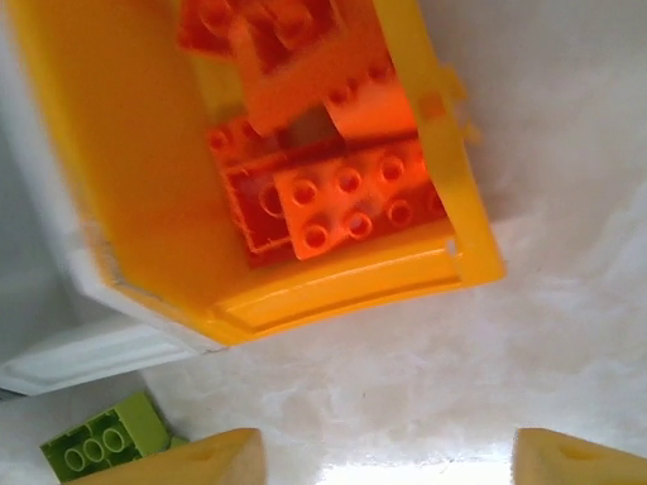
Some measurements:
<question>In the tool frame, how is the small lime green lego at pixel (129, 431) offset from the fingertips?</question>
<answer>left: 12.8 cm, down: 10.8 cm, forward: 11.6 cm</answer>
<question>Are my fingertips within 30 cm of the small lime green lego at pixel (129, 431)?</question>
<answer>yes</answer>
